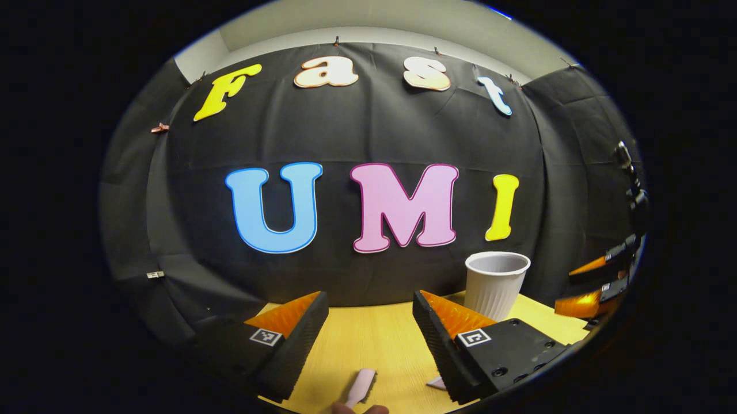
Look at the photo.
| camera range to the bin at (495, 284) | 15.6 in. |
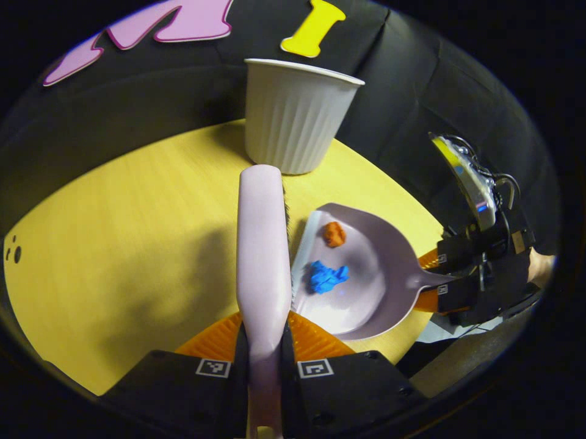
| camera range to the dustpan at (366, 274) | 10.7 in. |
